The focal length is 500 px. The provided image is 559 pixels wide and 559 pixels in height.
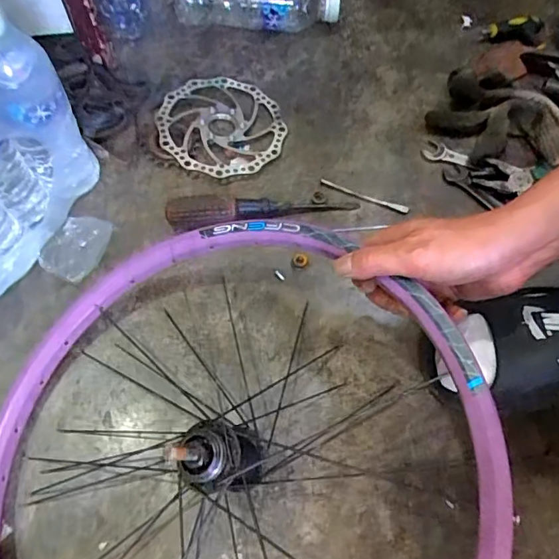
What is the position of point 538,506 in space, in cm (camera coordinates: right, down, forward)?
(23.4, 20.5, 44.8)

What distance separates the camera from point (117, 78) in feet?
2.043

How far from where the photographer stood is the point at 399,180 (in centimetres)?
58.6

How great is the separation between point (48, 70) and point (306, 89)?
0.318 metres

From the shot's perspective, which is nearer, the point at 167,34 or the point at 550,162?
the point at 550,162

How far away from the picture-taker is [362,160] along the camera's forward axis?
0.600m

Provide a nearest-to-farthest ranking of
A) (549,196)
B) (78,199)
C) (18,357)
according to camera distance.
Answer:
(549,196)
(18,357)
(78,199)

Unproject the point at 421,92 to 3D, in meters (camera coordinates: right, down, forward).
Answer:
(0.185, -0.242, 0.643)

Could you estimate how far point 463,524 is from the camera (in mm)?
441

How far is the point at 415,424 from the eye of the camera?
476 millimetres

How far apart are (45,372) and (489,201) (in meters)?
0.507

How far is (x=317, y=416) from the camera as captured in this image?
0.478m

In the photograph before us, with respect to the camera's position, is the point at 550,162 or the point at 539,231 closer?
the point at 539,231

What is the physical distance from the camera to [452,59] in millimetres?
667

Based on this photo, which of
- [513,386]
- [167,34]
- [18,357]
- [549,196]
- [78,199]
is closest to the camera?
[549,196]

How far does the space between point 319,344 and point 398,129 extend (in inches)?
11.82

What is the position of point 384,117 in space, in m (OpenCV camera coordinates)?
(0.133, -0.205, 0.629)

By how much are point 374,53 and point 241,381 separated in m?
0.474

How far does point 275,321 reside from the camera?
0.515 m

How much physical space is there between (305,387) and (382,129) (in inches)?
13.32

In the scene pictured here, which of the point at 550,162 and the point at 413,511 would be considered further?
the point at 550,162

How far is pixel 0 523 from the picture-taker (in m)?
0.412

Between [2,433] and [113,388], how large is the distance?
99mm
